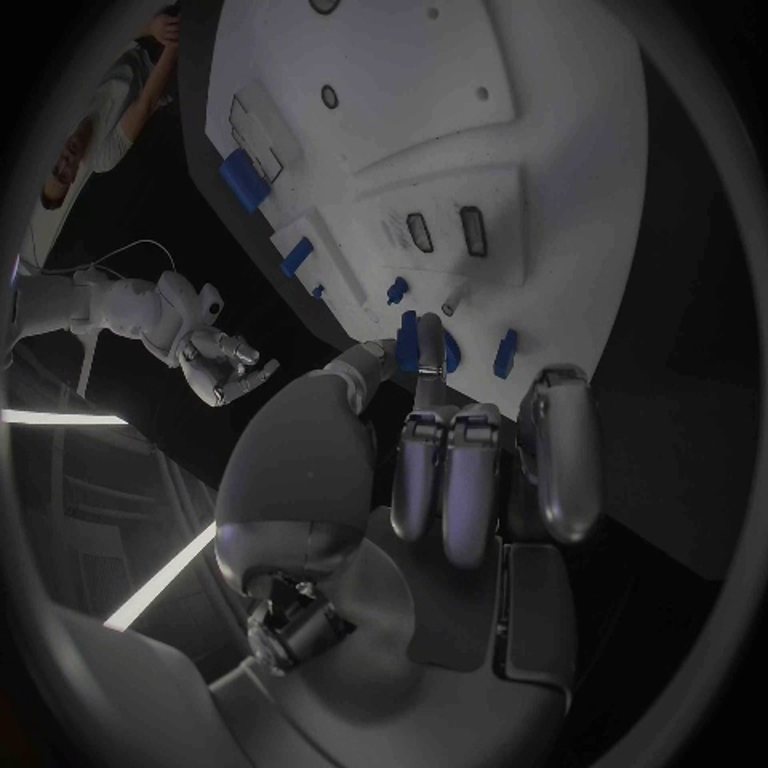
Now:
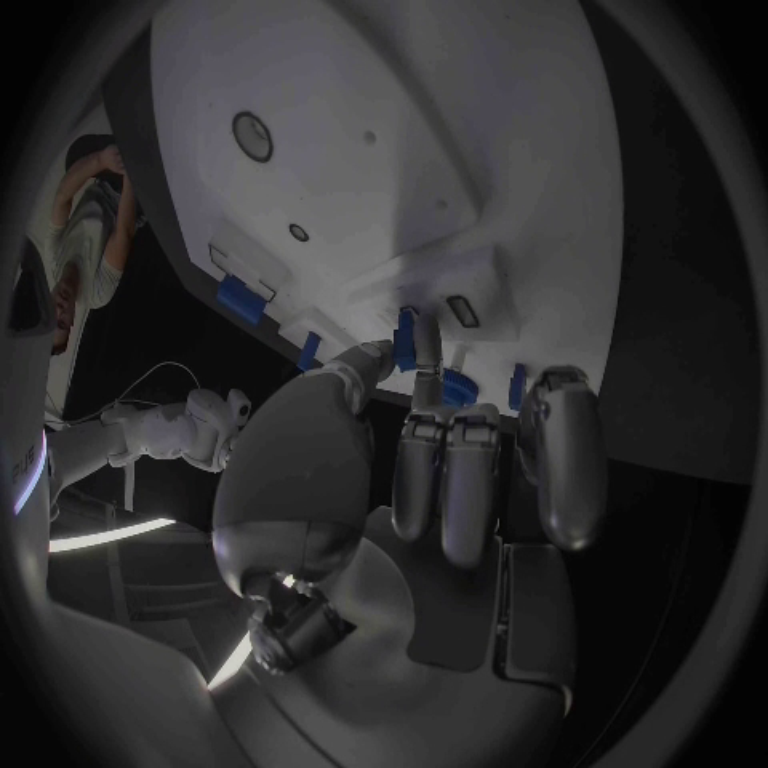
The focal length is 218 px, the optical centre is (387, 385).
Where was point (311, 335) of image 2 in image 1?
[303, 241]
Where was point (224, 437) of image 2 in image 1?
[187, 328]
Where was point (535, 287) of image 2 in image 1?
[553, 227]
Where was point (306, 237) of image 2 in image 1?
[335, 103]
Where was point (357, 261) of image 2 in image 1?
[379, 142]
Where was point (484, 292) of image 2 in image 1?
[501, 207]
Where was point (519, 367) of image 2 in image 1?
[512, 332]
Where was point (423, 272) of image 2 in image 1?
[442, 174]
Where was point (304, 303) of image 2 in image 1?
[306, 201]
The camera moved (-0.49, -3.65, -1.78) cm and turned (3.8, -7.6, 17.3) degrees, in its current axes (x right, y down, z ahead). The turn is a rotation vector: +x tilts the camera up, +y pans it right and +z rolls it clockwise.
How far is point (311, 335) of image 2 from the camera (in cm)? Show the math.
Match in image 1: (303, 241)
Lens distortion: too large to triangulate
Depth: about 23.6 cm
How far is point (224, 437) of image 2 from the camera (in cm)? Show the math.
Match in image 1: (187, 328)
Lens distortion: too large to triangulate
Depth: about 35.3 cm
